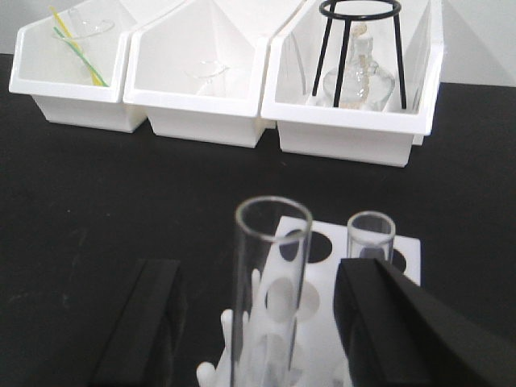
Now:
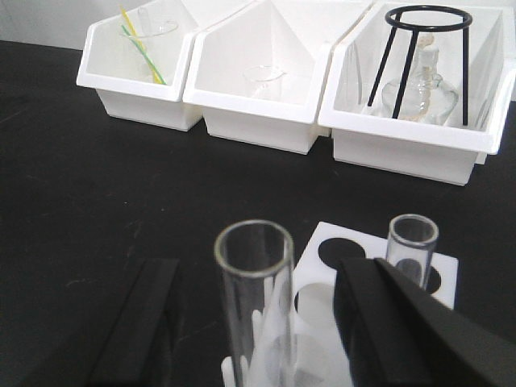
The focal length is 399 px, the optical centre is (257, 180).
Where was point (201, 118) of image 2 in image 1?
[146, 118]
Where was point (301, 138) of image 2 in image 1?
[247, 132]
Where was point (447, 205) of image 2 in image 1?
[389, 187]
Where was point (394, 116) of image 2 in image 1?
[335, 105]
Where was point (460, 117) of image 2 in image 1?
[399, 101]
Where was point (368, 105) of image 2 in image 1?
[313, 95]
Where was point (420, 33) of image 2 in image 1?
[353, 22]
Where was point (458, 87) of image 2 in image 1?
[394, 73]
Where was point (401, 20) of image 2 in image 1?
[335, 11]
